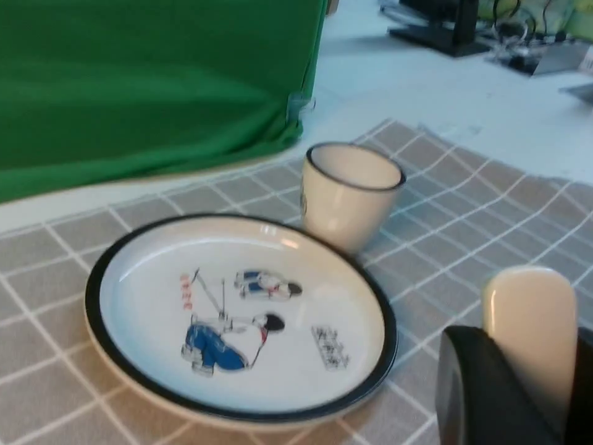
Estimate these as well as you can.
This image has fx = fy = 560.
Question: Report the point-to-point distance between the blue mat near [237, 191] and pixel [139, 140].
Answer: I can't see the blue mat here.

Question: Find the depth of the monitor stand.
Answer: About 1.195 metres.

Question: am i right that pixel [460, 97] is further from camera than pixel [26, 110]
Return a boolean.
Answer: True

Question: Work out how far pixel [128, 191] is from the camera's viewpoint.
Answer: About 0.434 metres.

